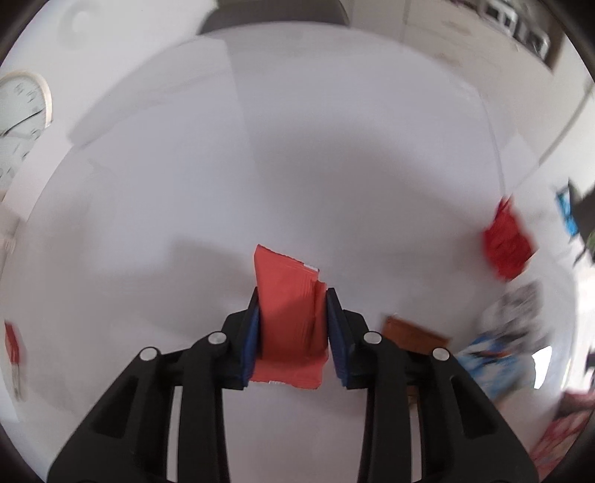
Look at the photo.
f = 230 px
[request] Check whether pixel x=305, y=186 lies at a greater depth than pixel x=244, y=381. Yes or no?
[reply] yes
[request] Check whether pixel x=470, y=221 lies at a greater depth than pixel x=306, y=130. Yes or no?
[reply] no
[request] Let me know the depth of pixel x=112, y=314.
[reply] about 12.5cm
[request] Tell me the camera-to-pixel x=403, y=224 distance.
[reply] about 14.6cm
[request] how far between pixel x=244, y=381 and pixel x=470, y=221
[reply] about 19.1cm
